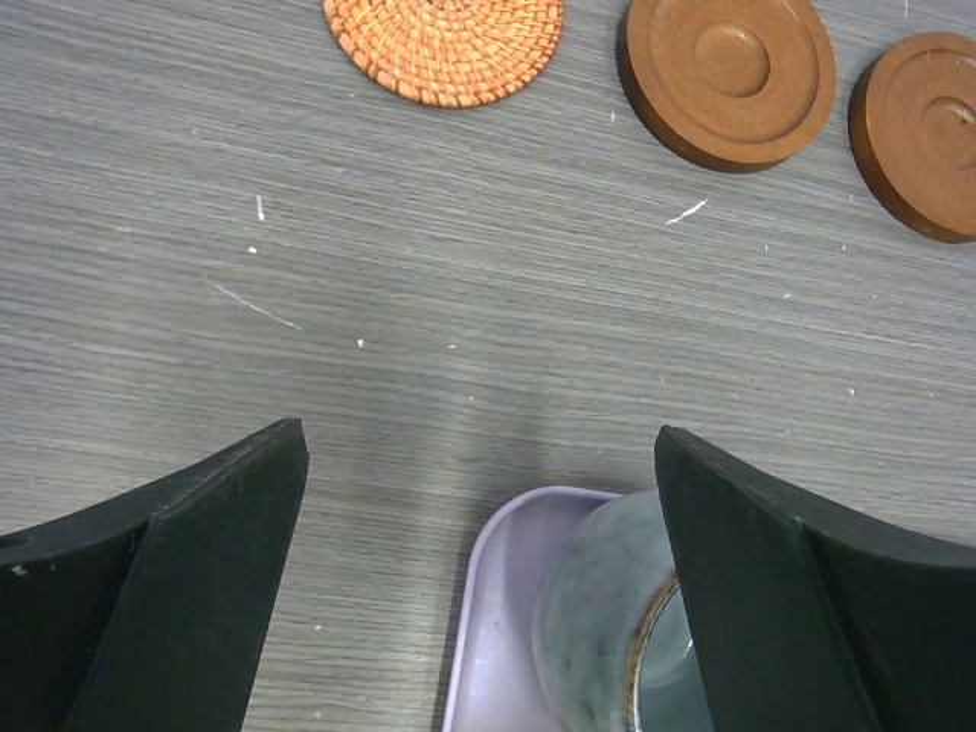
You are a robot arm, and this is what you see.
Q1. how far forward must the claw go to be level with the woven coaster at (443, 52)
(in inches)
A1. approximately 7.3 inches

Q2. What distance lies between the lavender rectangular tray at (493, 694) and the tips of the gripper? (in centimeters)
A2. approximately 12.8 centimeters

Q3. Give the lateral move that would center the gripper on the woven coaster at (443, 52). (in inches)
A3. left: 0.7 inches

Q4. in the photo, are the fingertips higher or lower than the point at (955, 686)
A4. higher

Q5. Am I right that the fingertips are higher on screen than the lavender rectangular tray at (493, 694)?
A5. yes

